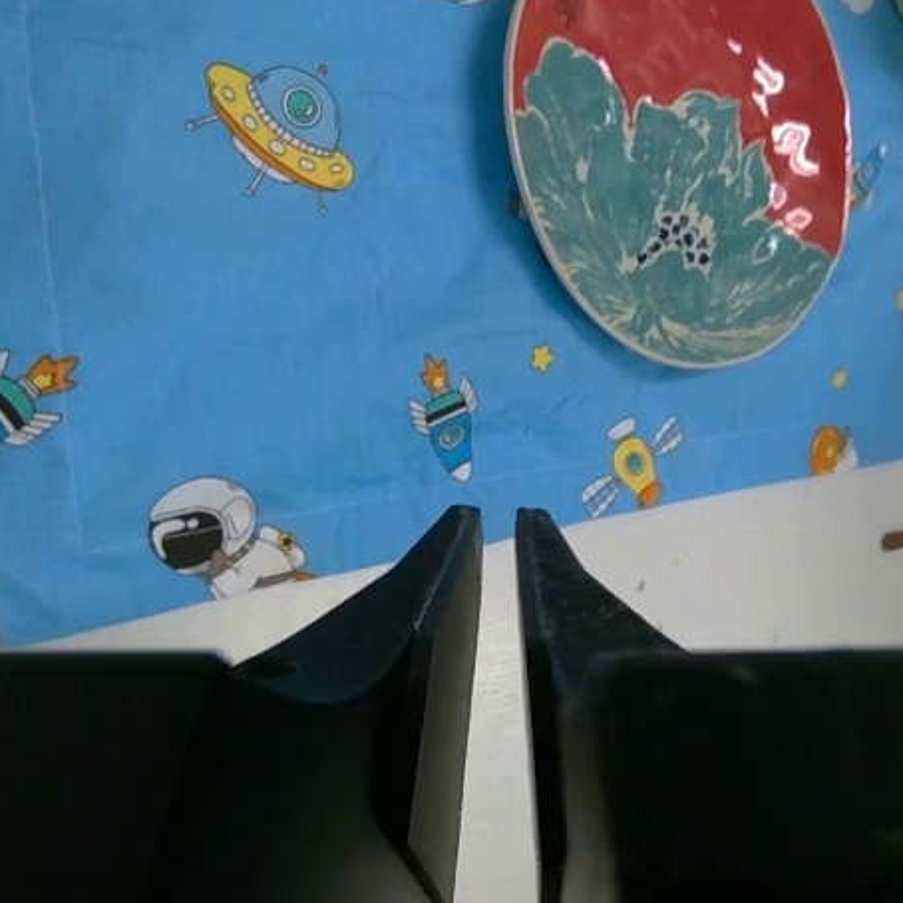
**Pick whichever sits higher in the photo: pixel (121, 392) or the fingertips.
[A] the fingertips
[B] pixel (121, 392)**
B

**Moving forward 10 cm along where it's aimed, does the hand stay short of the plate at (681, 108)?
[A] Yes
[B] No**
A

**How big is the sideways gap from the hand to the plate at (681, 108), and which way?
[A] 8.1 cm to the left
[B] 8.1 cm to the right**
B

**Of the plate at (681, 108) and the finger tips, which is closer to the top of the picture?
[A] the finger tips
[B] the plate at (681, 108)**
B

